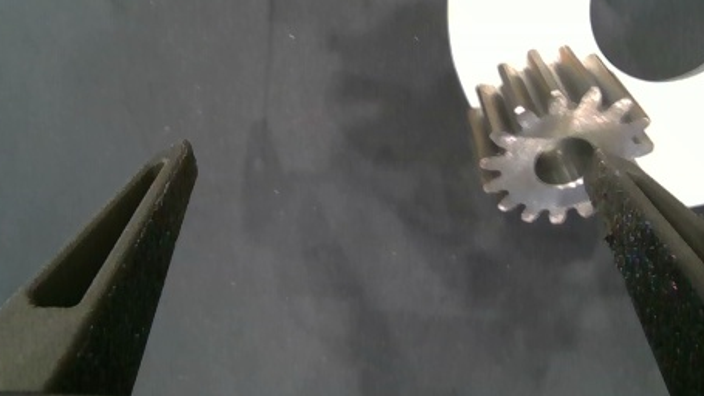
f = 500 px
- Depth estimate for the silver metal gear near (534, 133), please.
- 123 millimetres
